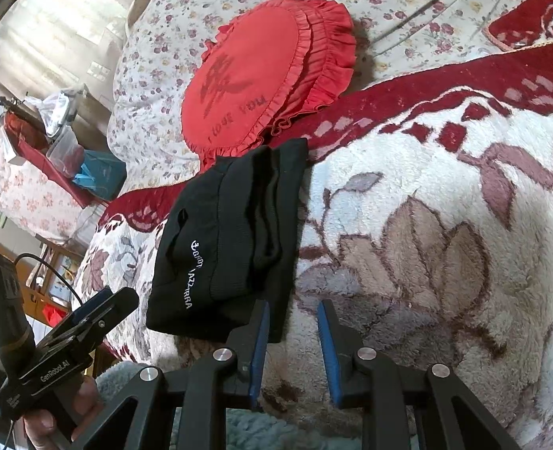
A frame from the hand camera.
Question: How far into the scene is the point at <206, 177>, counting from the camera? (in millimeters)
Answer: Roughly 250 mm.

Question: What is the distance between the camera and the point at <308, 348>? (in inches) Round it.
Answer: Roughly 6 in.

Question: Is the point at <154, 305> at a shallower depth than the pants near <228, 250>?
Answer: Nope.

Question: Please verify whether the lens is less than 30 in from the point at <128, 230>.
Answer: Yep.

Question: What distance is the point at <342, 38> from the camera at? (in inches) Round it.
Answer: Roughly 12 in.

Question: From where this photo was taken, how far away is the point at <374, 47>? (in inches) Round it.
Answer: Roughly 13 in.

